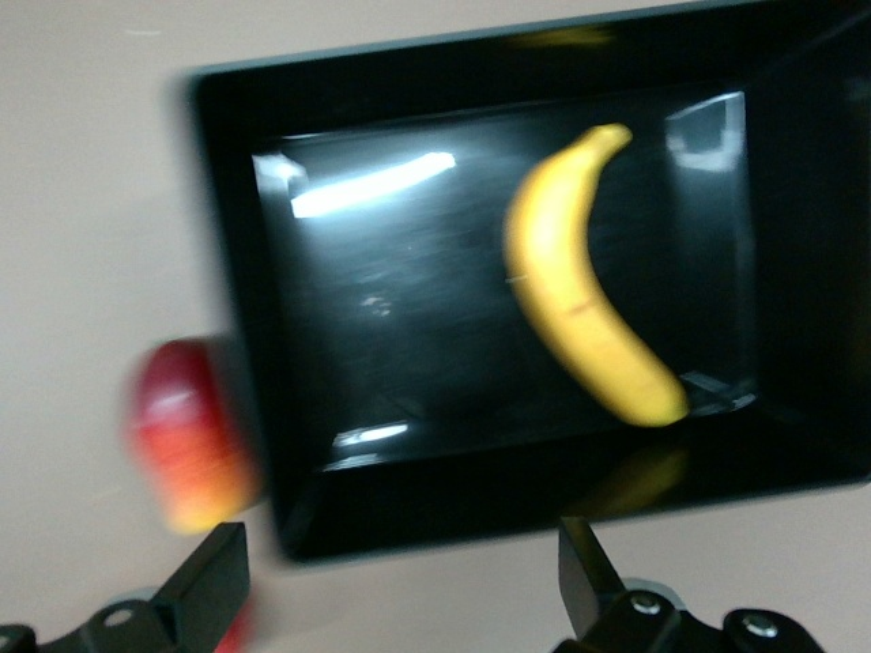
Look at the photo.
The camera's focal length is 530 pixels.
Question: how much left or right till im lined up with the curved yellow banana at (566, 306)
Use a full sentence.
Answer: The lateral shift required before the jaws line up with the curved yellow banana at (566, 306) is 9 cm right.

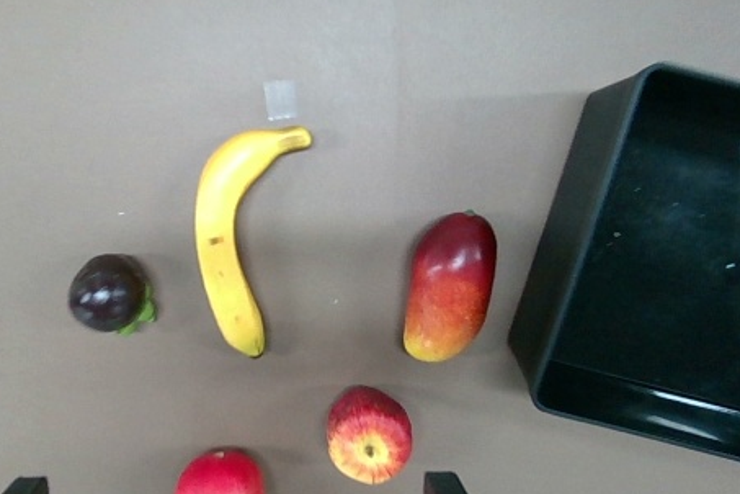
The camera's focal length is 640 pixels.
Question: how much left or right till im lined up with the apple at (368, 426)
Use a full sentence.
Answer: The lateral shift required before the jaws line up with the apple at (368, 426) is 8 cm right.

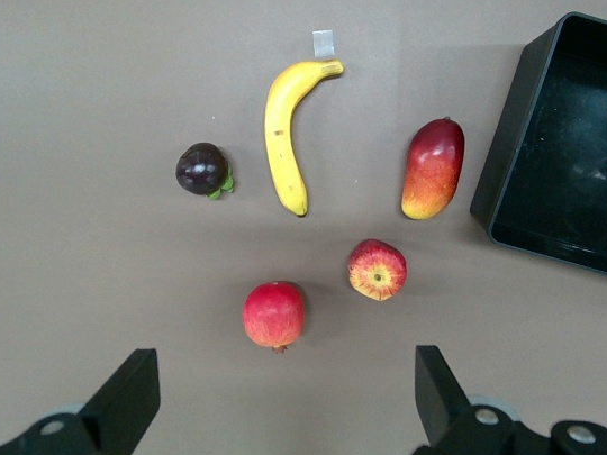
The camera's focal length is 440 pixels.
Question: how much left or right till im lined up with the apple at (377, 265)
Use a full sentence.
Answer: The lateral shift required before the jaws line up with the apple at (377, 265) is 8 cm right.

